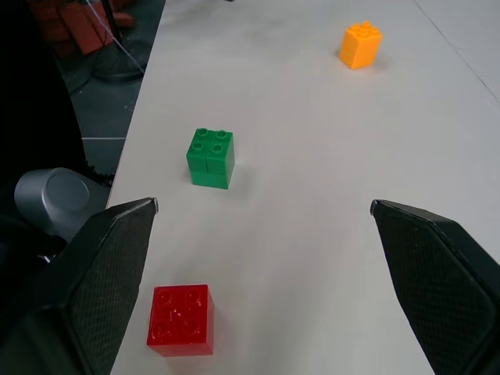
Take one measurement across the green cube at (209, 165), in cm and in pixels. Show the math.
True span ≈ 4.7 cm
Endpoints: (207, 186), (213, 130)
Span in the image = √((213 - 207)² + (186 - 130)²) = 56 px
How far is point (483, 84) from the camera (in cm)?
35.6
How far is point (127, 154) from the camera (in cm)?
28.7
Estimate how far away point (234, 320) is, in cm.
19.4
